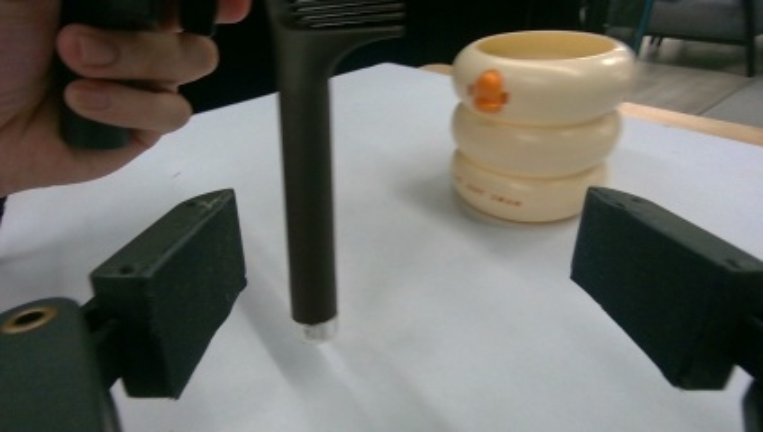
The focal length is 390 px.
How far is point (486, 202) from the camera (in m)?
0.250
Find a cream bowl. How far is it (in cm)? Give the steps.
Location: (542, 78)
Endpoints: (452, 78), (632, 78)
Apparent span = 632 - 452 = 180 px
Actual span ~ 9.7 cm
Depth = focal length * actual span / apparent span = 390 * 9.7 / 180 = 21.0 cm
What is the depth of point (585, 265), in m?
0.098
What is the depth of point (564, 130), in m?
0.216
